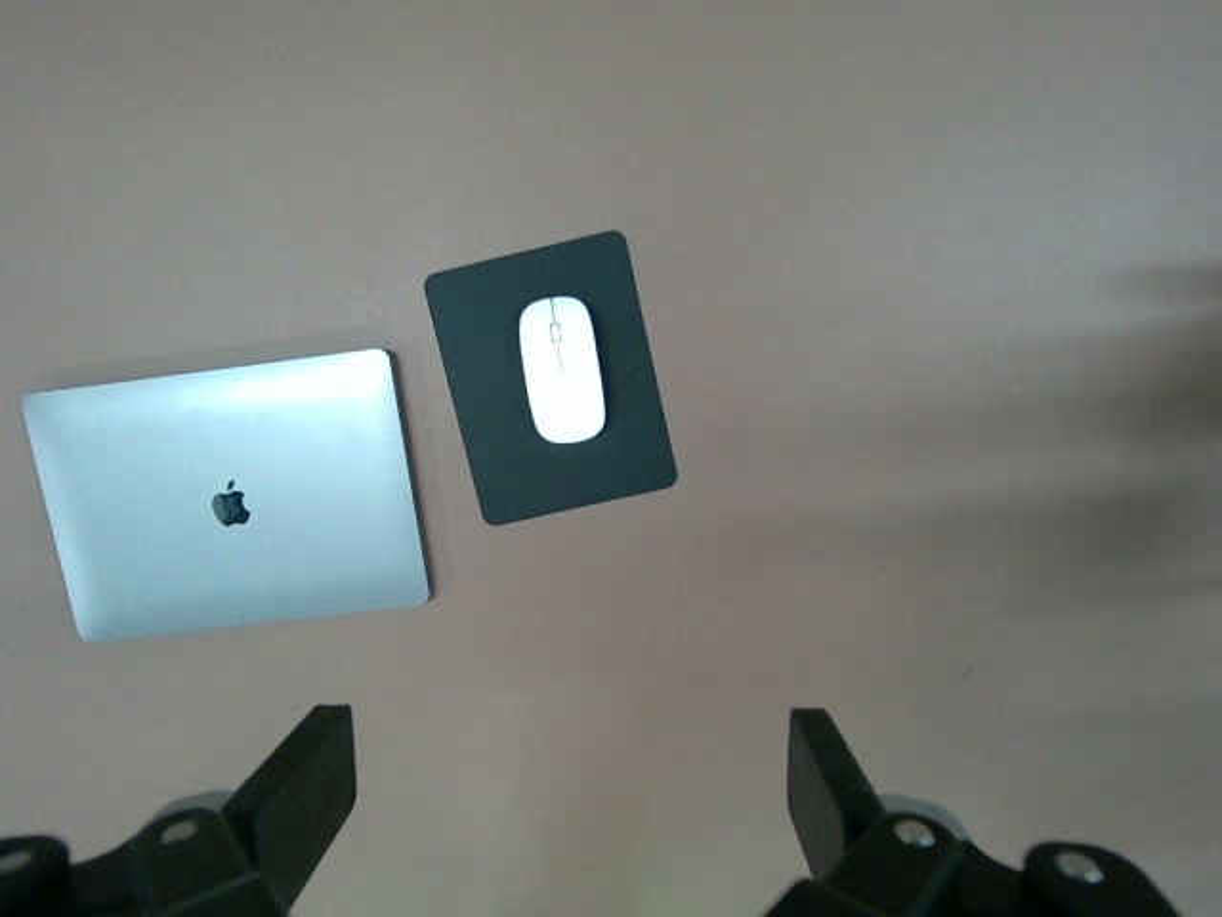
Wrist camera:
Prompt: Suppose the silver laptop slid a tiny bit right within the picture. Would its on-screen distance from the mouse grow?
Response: no

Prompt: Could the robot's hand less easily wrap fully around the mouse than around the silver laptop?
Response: no

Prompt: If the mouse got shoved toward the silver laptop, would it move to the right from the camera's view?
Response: no

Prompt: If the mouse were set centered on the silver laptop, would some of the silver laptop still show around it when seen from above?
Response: yes

